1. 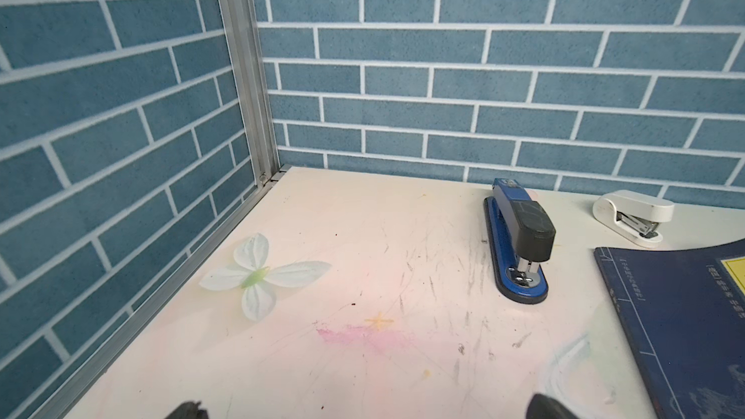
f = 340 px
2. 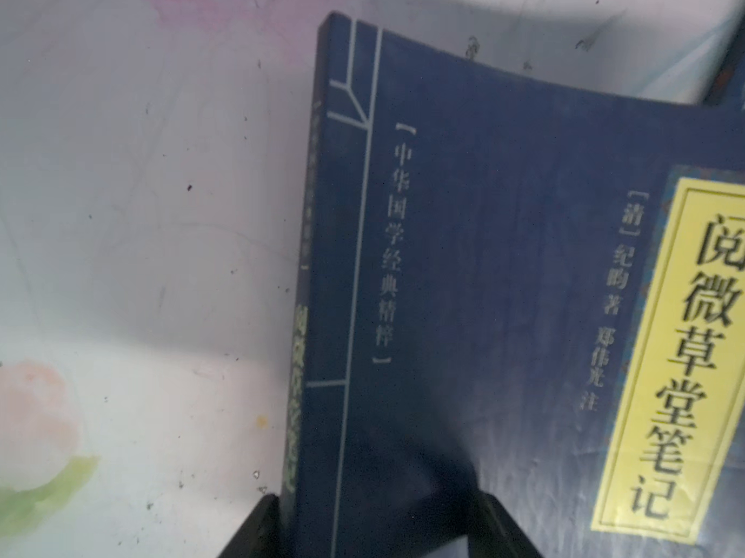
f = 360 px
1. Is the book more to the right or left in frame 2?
Right
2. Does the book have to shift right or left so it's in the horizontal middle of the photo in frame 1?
Left
